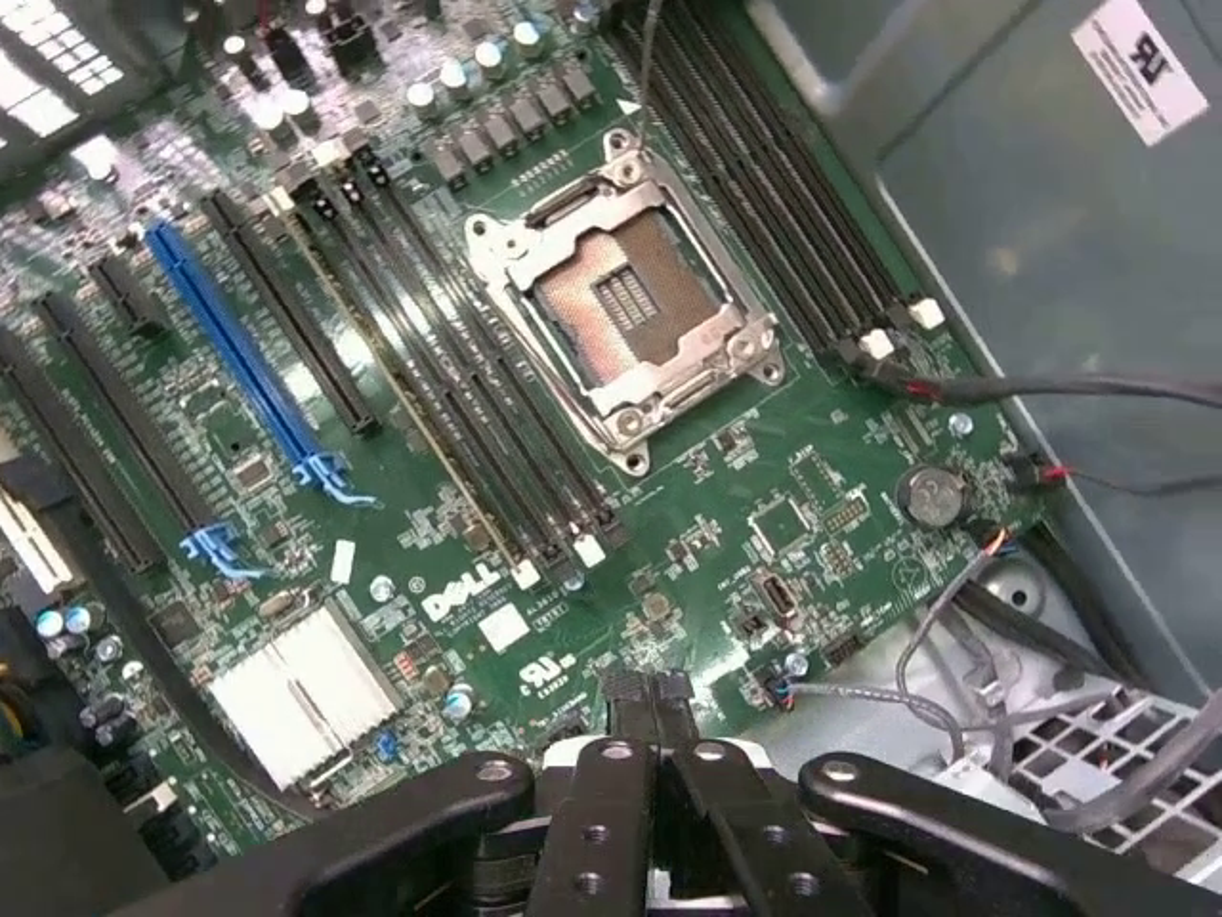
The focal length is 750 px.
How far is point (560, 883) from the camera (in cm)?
7.3
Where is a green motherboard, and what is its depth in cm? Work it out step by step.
Pixel: (766, 543)
Opposite edges: (201, 44), (739, 731)
Span in pixels = √((739 − 201)² + (731 − 44)²) = 873 px
True span ≈ 29.3 cm
Distance = focal length × true span ÷ span in pixels = 750 × 29.3 ÷ 873 = 25.2 cm
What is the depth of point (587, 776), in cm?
10.0
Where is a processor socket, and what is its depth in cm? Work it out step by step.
Pixel: (621, 291)
Opposite edges: (553, 193), (695, 404)
Span in pixels = √((695 − 553)² + (404 − 193)²) = 254 px
True span ≈ 8.5 cm
Distance = focal length × true span ÷ span in pixels = 750 × 8.5 ÷ 254 = 25.1 cm
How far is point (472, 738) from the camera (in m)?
0.25
